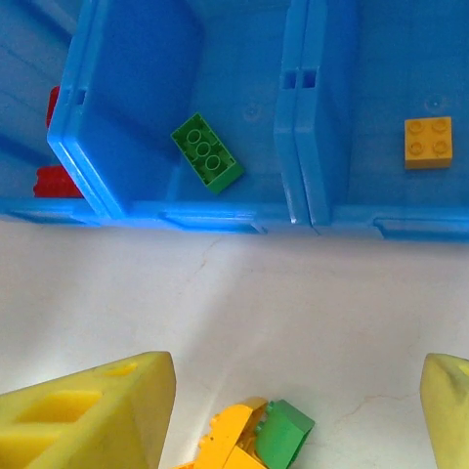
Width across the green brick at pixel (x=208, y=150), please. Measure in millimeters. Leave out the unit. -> 32
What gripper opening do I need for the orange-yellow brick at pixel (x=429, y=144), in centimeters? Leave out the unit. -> 3.2
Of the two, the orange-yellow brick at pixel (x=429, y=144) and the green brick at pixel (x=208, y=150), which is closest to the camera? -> orange-yellow brick
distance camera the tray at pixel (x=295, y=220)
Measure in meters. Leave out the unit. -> 0.242
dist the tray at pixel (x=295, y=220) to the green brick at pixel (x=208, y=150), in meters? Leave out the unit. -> 0.116
